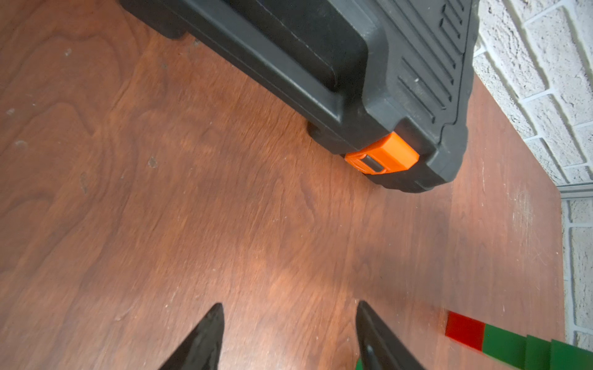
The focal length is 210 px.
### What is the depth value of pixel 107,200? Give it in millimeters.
127 mm

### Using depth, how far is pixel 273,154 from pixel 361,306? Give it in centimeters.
12.6 cm

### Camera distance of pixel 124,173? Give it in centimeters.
13.2 cm

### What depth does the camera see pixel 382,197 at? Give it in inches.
9.5 in

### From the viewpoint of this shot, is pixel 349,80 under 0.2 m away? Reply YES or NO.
YES

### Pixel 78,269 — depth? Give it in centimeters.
11.9 cm

